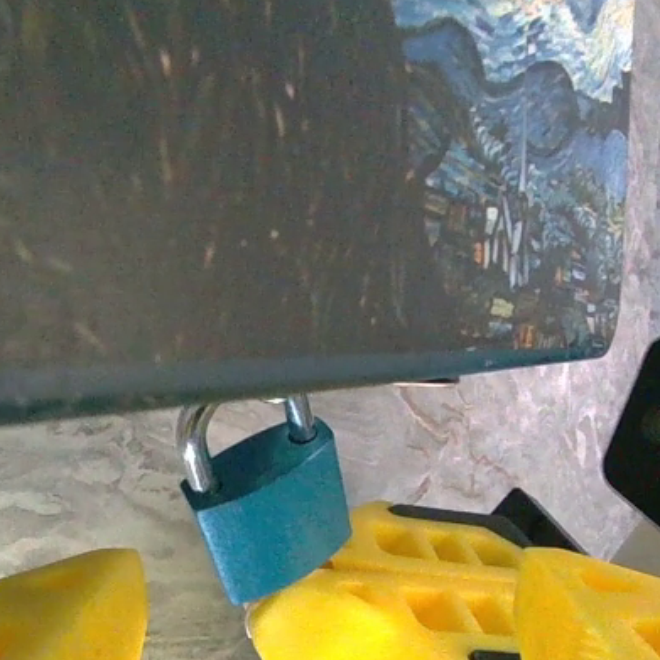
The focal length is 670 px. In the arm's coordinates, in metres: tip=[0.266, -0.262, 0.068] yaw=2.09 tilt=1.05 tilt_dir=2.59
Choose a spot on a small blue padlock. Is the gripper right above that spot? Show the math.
Small blue padlock: pixel (267, 508)
Spot straight below the gripper: (212, 555)
Error right in the picture ≈ 0.004 m
Error up in the picture ≈ 0.008 m
Picture right, in the arm's axes = (cos(yaw), sin(yaw)) = (cos(2.09), sin(2.09)) = (-0.496, 0.868)
Picture up, in the arm's axes = (-sin(yaw), cos(yaw)) = (-0.868, -0.496)
Move = error right · picture right + error up · picture up = 0.004 · (-0.496, 0.868) + 0.008 · (-0.868, -0.496) = (-0.009, 0.000) m
Target = tip + move = (0.266, -0.262) + (-0.009, 0.000) = (0.257, -0.262) m
Length of the move = √((-0.009)² + 0.000²) = 0.009 m
Lined up (within 0.02 m)? 0.009 < 0.02, so yes
